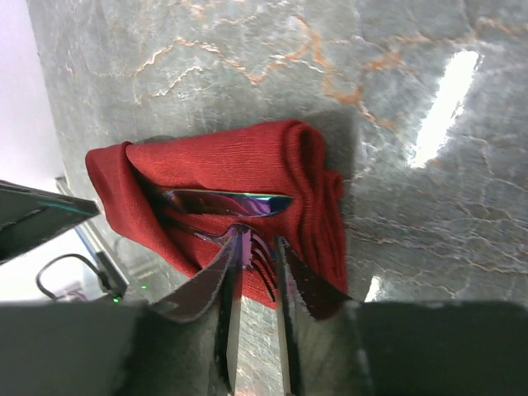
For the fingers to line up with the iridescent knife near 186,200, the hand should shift 1.7 in left.
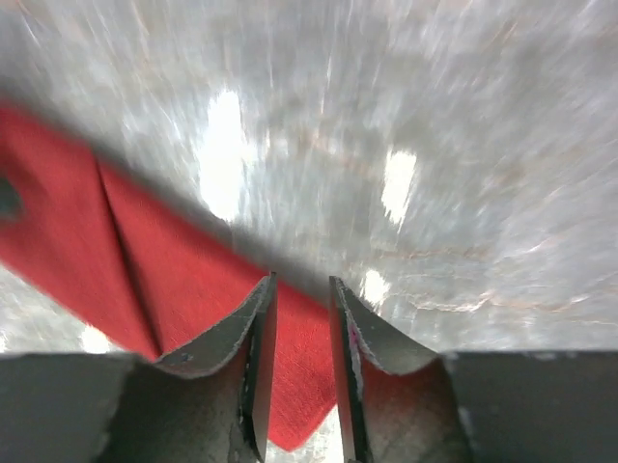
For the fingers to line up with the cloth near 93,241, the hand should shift 4.5 in left.
